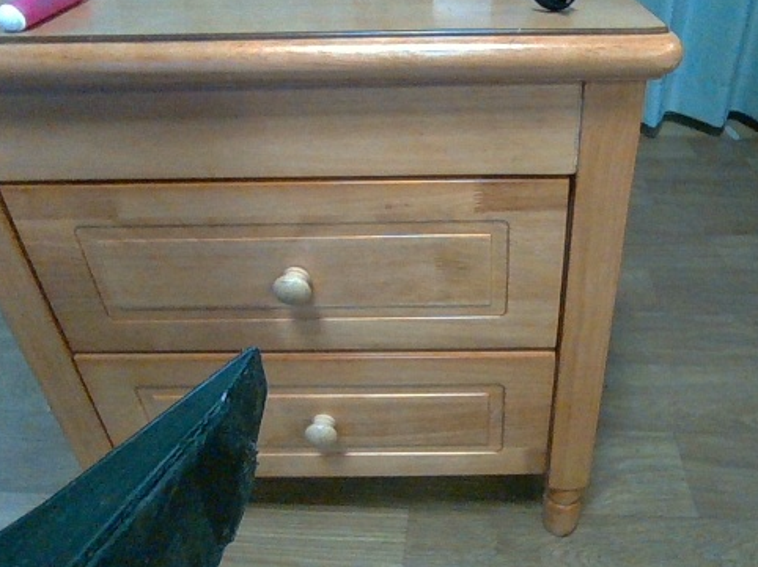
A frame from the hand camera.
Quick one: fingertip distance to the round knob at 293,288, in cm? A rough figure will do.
35 cm in a straight line.
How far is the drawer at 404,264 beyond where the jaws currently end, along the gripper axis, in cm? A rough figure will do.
Approximately 29 cm.
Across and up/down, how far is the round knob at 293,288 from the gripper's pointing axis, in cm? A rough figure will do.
You'd move 12 cm left and 18 cm down.
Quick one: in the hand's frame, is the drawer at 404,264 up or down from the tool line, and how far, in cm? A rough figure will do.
Shift 17 cm down.
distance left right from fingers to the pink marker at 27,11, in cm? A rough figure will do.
That's 26 cm left.
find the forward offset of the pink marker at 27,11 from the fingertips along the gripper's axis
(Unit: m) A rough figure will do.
Around 0.30 m to go.
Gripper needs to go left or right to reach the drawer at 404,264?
Confirmed: left.
